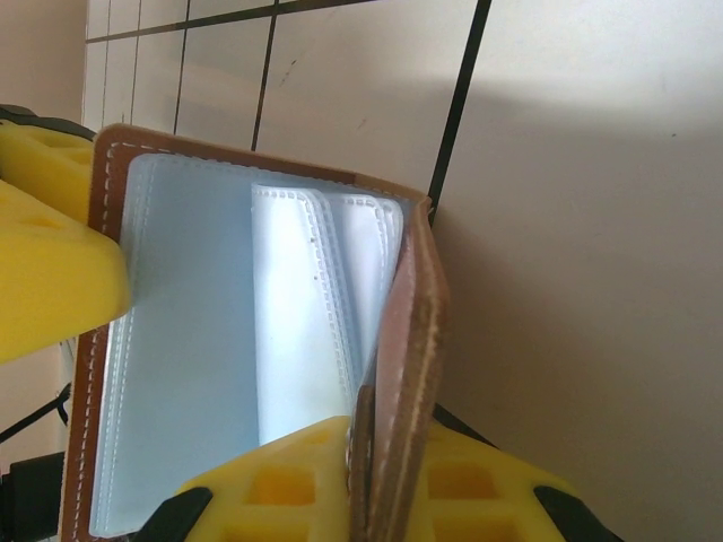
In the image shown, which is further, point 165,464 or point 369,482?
point 165,464

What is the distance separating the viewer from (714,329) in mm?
70

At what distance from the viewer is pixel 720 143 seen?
6.9cm

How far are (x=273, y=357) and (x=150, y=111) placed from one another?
24.7 centimetres

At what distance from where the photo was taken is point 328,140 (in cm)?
14.5

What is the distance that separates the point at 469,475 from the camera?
2.69 inches

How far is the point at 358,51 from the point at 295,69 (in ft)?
0.116

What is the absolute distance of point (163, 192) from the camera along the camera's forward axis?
0.301 feet

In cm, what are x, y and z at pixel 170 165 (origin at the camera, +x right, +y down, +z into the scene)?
(-3.9, -2.3, 9.1)

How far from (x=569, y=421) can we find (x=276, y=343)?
0.068 metres

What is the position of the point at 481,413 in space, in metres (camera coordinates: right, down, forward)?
(0.028, 0.032, 0.102)

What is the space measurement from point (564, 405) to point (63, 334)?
3.79 inches

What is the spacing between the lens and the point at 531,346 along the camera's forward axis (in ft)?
0.305

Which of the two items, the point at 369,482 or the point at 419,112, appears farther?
the point at 419,112

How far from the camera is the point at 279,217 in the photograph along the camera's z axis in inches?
3.92

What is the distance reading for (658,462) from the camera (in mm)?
76

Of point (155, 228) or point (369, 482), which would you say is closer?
point (369, 482)
